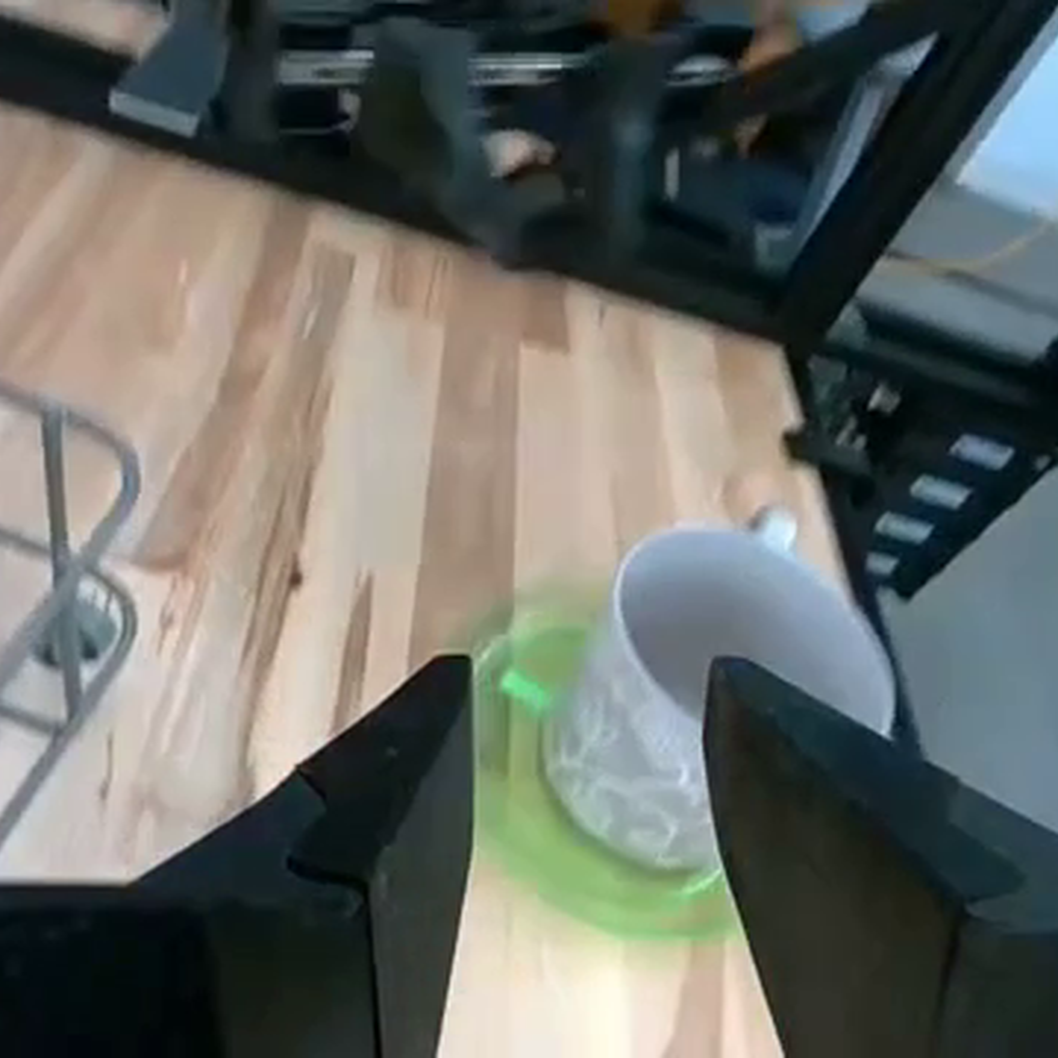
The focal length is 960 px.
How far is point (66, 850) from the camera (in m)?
0.303
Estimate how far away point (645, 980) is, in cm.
33.5
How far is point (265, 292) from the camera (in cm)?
51.8
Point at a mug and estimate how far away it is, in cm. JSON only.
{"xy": [718, 598], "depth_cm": 36.3}
